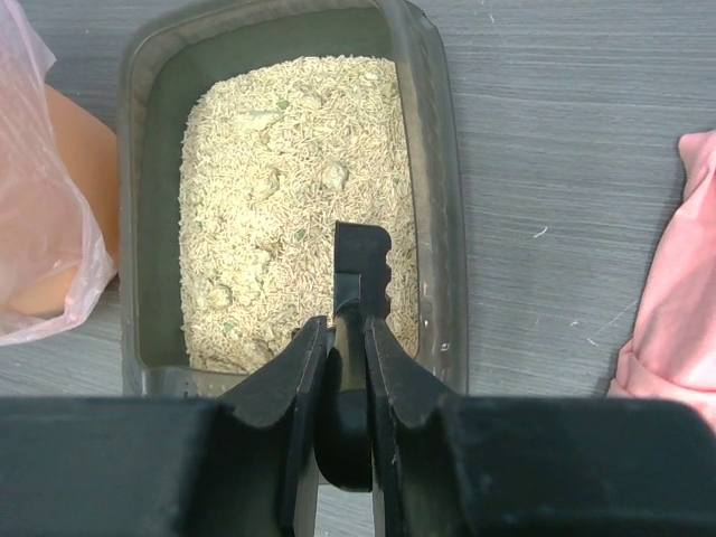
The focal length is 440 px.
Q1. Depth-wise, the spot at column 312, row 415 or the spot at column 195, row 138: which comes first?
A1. the spot at column 312, row 415

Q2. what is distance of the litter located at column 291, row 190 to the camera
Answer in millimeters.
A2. 368 mm, roughly.

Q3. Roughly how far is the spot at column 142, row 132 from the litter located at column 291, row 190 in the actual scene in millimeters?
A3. The distance is about 130 mm.

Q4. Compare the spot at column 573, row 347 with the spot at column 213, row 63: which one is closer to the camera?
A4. The spot at column 573, row 347, by the look of it.

